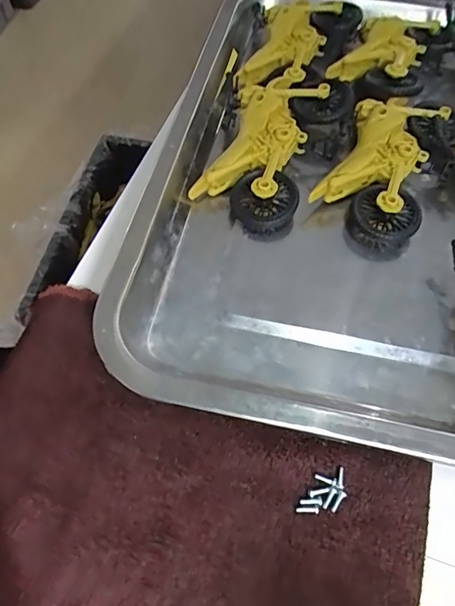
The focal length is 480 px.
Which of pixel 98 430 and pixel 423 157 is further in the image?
pixel 423 157

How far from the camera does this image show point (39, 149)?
1848mm

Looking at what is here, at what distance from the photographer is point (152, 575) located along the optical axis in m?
0.19

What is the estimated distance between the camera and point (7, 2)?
1473mm

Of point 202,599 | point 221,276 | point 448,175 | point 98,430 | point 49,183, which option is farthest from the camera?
point 49,183

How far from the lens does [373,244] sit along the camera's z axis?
26.9 cm

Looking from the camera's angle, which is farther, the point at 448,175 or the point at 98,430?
the point at 448,175

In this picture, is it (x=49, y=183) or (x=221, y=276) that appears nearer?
(x=221, y=276)

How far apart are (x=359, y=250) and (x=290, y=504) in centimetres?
14.3

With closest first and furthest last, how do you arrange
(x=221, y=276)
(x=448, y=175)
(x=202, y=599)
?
(x=202, y=599), (x=221, y=276), (x=448, y=175)

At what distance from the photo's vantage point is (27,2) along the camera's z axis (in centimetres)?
150.9

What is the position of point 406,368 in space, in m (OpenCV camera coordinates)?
(0.086, 0.031, 0.231)

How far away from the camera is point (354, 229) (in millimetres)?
268

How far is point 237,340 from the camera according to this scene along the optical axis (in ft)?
0.78

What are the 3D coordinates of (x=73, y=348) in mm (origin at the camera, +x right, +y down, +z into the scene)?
(-78, 23, 241)

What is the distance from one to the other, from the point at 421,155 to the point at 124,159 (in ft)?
2.25

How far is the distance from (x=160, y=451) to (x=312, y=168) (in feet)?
0.64

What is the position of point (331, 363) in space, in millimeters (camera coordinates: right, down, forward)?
(50, 29, 231)

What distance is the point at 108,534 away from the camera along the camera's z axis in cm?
20.0

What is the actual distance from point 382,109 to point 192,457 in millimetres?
226

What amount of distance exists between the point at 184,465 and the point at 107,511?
37mm

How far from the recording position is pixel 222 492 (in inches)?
8.13

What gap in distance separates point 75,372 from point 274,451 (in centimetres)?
10.3
